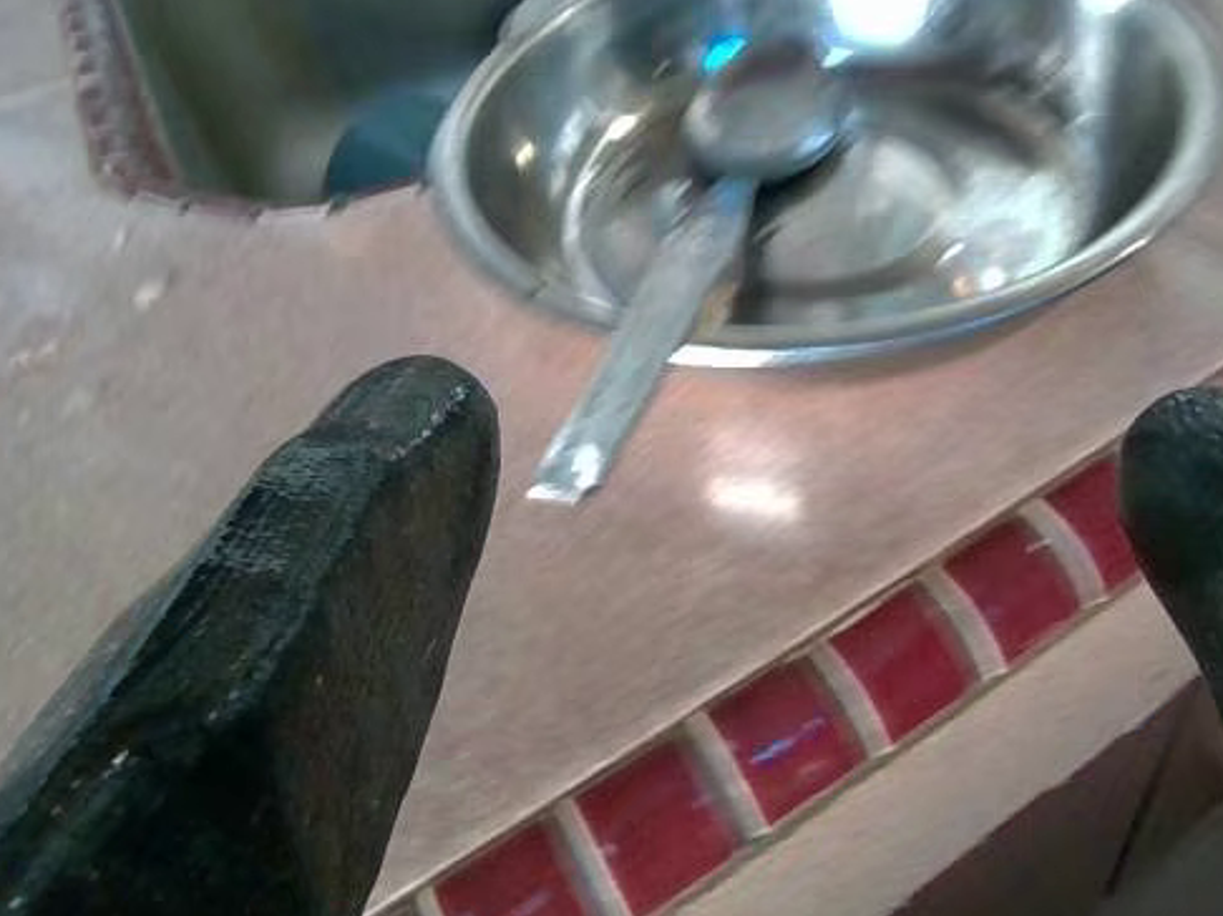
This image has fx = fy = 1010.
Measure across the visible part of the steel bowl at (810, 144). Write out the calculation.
Real span: about 14.5 cm
Edges: (433, 195), (1221, 90)
Apparent span = sqrt((1221 - 433)^2 + (195 - 90)^2) = 795 px
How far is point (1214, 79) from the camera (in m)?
0.184
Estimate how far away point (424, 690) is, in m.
0.083
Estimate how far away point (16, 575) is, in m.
0.175
